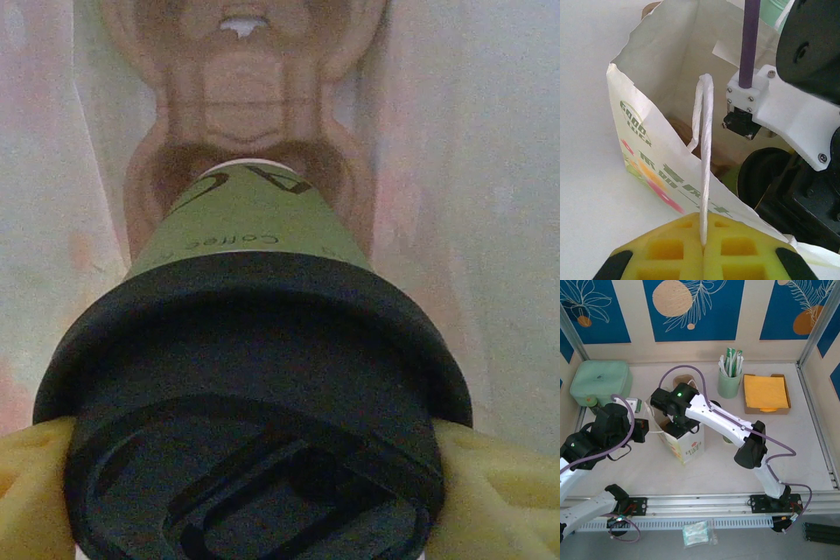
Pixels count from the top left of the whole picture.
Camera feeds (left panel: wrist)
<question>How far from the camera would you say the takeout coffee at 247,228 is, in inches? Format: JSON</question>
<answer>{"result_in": 3.8}</answer>
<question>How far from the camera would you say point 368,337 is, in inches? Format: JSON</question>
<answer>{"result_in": 3.1}</answer>
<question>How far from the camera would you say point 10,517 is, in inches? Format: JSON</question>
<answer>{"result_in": 2.4}</answer>
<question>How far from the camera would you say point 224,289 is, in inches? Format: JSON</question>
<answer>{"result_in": 2.8}</answer>
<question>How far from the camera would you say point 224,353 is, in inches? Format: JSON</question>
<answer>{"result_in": 2.7}</answer>
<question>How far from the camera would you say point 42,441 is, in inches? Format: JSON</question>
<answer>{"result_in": 3.0}</answer>
